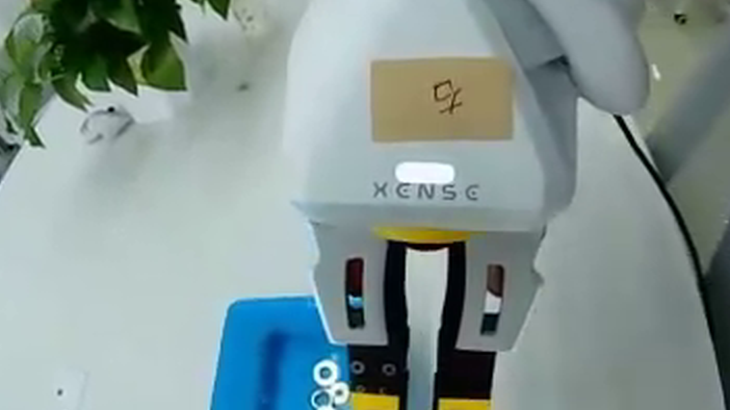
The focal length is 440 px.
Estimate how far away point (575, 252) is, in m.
0.333
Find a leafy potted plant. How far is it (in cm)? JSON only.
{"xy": [105, 28], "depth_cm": 39.7}
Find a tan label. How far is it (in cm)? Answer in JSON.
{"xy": [425, 98], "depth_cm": 7.8}
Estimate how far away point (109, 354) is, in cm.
35.6
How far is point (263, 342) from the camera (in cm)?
32.4
